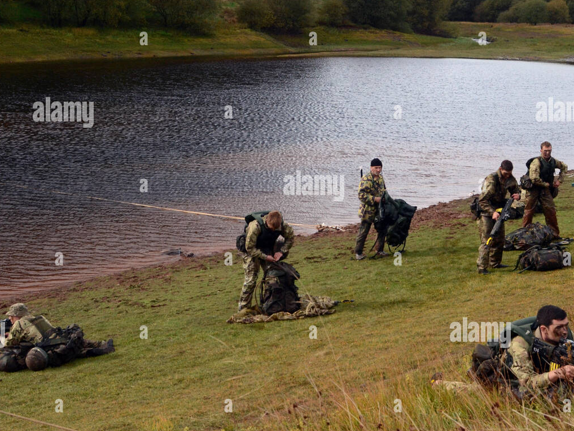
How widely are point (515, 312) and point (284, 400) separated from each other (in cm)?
505

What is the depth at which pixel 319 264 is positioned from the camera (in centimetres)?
1988

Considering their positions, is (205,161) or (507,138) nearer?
(205,161)

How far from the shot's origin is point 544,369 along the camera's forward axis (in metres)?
8.14

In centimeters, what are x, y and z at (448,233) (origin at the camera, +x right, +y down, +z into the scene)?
(505, 55, 2170)

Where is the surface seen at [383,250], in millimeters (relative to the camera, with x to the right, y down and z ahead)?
(2733, 991, 19774)

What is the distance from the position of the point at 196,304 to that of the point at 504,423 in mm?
10793

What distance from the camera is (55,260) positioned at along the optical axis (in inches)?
887

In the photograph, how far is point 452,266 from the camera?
57.3 feet

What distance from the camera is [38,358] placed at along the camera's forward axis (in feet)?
42.8

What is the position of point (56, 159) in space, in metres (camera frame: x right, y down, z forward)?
(-12.01, -2.95, 37.10)

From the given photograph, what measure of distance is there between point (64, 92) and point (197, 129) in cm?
1774

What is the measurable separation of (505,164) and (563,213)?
8223 mm

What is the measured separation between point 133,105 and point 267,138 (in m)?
15.6

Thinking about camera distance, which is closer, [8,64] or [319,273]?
[319,273]

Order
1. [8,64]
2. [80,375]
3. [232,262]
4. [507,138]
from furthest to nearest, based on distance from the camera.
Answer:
[8,64] → [507,138] → [232,262] → [80,375]

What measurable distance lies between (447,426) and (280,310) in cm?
758

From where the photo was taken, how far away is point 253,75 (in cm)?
7932

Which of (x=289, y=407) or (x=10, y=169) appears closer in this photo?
(x=289, y=407)

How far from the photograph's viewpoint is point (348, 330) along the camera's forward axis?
532 inches

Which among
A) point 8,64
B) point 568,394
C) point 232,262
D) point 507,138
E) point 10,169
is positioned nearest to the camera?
point 568,394

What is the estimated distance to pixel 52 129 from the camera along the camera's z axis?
1790 inches

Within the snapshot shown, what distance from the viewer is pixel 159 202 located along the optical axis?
29331mm
